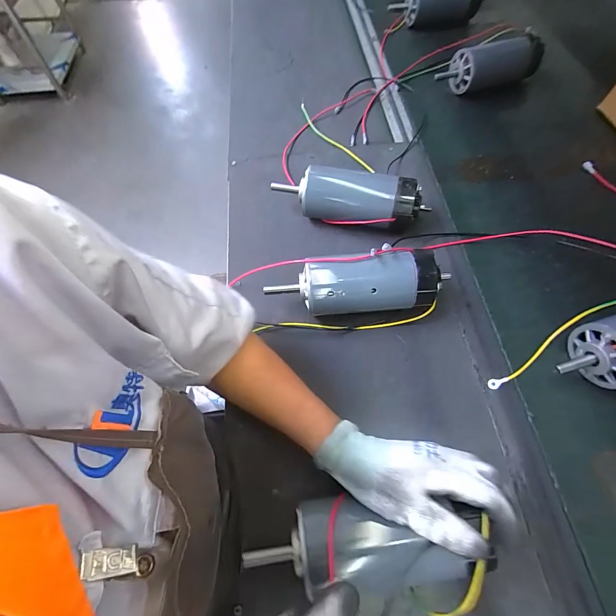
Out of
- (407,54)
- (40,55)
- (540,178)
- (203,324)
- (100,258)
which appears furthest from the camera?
(40,55)

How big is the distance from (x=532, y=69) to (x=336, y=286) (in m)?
0.66

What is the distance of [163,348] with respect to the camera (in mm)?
211

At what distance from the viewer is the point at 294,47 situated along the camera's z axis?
75.8 centimetres

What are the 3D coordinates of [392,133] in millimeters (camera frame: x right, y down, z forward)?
(150, -312, 608)

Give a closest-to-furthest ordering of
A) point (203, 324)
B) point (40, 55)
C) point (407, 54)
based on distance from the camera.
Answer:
point (203, 324) < point (407, 54) < point (40, 55)

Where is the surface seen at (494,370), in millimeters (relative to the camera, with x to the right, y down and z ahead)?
(224, 76, 407)

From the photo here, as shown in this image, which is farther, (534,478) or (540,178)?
(540,178)

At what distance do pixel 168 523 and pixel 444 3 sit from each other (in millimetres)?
1049

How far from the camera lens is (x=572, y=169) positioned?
0.56 m

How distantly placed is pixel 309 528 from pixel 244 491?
10.8cm

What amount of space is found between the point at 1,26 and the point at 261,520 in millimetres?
2601

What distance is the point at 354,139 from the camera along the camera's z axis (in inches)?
23.67

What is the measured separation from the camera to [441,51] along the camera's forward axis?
2.232 ft

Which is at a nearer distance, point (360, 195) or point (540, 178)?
point (360, 195)

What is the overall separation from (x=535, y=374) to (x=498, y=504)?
0.21 meters

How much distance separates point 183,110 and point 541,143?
1856 mm

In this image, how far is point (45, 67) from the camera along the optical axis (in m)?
1.86

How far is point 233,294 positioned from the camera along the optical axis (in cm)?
35.6

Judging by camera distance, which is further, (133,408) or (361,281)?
(361,281)

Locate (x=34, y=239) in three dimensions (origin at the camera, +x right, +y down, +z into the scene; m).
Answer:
(-0.114, -0.029, 0.142)

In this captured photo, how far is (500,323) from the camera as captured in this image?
1.449ft

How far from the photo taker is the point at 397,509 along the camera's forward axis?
261 mm
